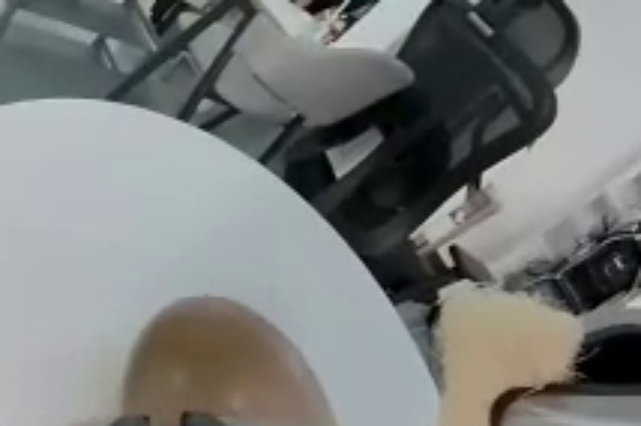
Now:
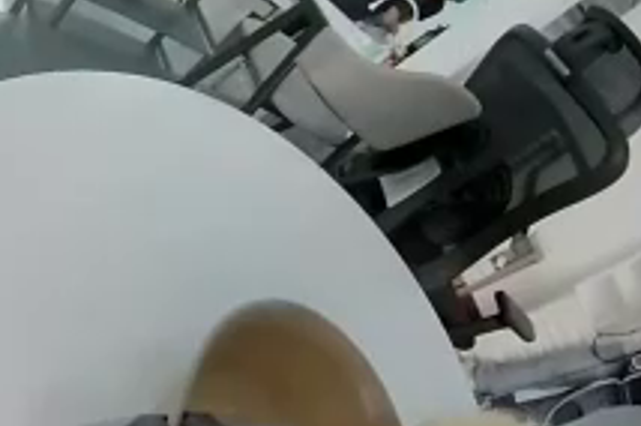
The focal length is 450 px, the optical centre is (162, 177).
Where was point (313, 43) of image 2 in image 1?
[249, 30]
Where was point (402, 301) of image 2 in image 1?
[336, 267]
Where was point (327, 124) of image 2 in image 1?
[271, 107]
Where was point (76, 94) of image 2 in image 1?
[13, 126]
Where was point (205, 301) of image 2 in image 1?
[143, 289]
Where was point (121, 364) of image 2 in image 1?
[74, 348]
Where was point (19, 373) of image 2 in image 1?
out of view
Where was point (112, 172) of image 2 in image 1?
[51, 190]
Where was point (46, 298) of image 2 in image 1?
[6, 302]
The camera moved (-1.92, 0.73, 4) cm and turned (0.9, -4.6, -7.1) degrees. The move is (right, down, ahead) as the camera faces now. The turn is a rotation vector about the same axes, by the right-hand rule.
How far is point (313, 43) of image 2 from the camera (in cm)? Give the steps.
Same point in image 1: (249, 30)
Lens distortion: too large to triangulate
Depth by eye ≈ 98.1 cm
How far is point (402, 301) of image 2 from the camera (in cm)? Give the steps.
Same point in image 1: (336, 267)
Lens distortion: too large to triangulate
Depth by eye ≈ 34.5 cm
